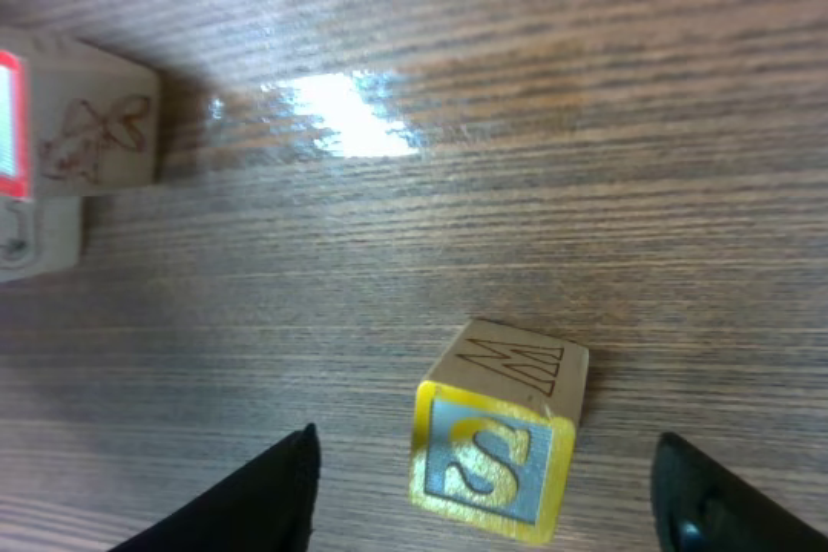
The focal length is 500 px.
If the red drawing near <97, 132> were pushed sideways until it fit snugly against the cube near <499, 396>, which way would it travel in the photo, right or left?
Right

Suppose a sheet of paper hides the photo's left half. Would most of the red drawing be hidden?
Yes

